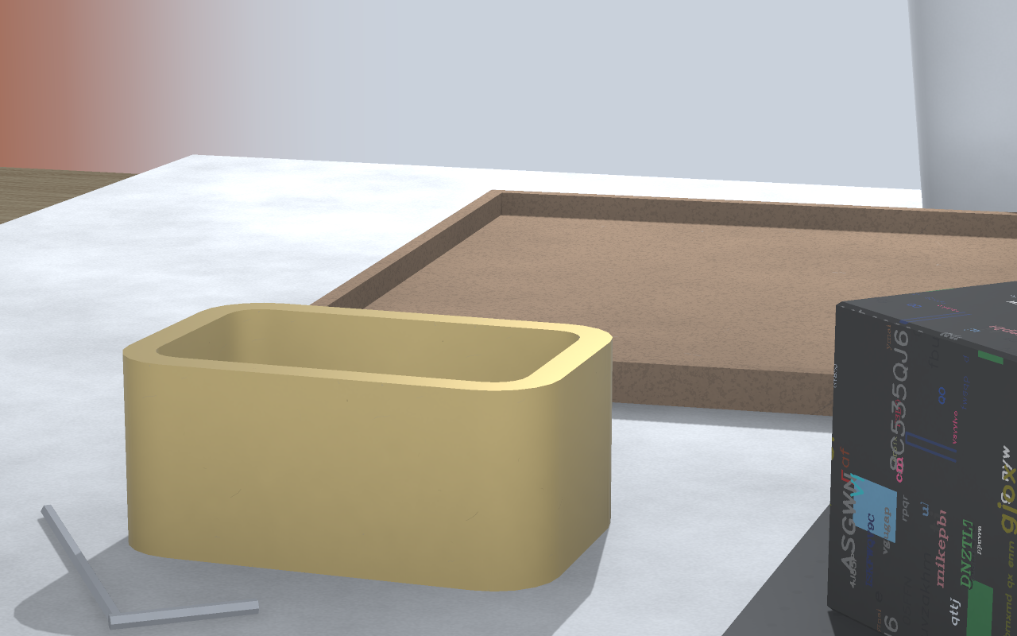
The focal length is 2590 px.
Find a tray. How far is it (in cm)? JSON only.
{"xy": [370, 444], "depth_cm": 52.7}
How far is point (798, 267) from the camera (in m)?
0.835
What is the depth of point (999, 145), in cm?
90.8
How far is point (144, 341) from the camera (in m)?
0.560
